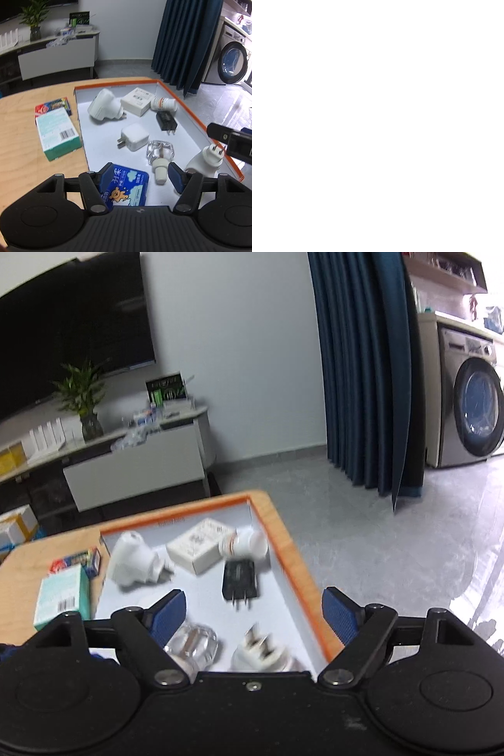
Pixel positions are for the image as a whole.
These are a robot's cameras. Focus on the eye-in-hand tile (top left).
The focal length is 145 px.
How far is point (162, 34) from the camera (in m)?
1.28
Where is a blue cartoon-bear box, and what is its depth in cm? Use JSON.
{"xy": [127, 186], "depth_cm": 18.2}
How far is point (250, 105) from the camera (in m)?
1.63
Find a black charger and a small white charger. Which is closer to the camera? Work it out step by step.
Black charger: pixel (166, 120), depth ≈ 31.1 cm
Small white charger: pixel (135, 137), depth ≈ 25.1 cm
Depths: 25.1 < 31.1
Closer to the camera: small white charger
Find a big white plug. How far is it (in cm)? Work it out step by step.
Location: (105, 106)
Edges: (98, 120), (115, 97)
Apparent span = √((115 − 98)² + (120 − 97)²) = 29 px
Real span ≈ 5.8 cm
Distance = focal length × real span ÷ apparent span = 145 × 5.8 ÷ 29 = 29.0 cm
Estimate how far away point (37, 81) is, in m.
1.10
